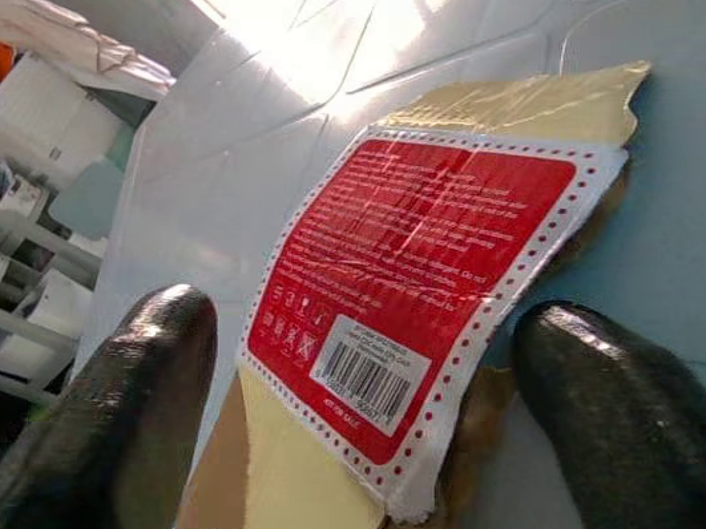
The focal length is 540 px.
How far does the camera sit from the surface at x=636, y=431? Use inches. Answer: Approx. 2.7 in.
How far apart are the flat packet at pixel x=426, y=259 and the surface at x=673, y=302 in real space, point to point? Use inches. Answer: Approx. 2.0 in.
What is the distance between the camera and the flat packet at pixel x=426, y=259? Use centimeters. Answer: Approx. 12.6 cm.
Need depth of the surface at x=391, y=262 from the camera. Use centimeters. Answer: Approx. 13.3 cm.
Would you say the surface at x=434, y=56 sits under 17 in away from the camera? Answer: Yes.
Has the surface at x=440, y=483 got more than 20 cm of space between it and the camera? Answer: No.
